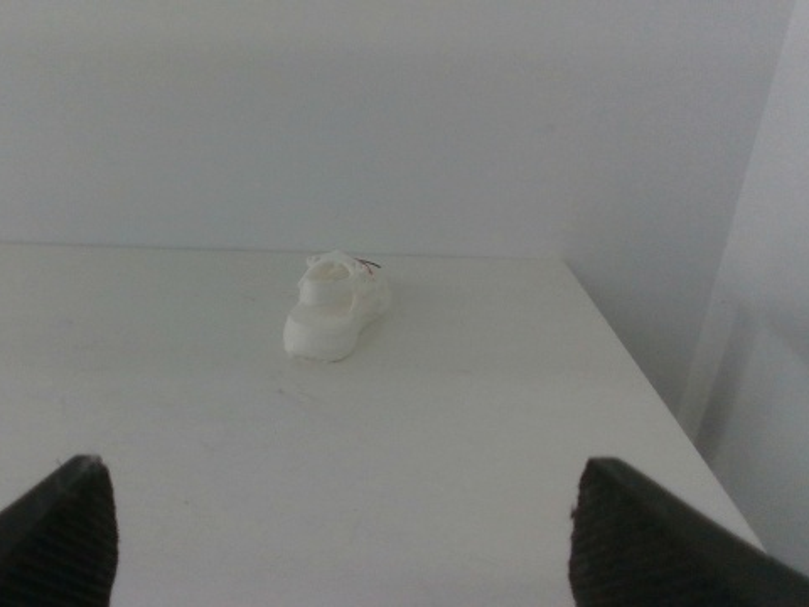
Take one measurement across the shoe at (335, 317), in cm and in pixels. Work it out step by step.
Physical size ≈ 7.2 cm
Opposite edges: (321, 359), (356, 259)
Size in pixels = √((356 − 321)² + (359 − 259)²) = 106 px
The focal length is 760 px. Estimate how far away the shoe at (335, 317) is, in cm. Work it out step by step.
Distance from the camera = focal length × physical size / size in pixels = 760 × 7.2 / 106 = 51.6 cm
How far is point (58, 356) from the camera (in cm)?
48.6
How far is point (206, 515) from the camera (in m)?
0.36
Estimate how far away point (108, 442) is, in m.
0.41
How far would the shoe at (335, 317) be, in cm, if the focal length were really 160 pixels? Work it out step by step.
Distance from the camera = focal length × physical size / size in pixels = 160 × 7.2 / 106 = 10.9 cm
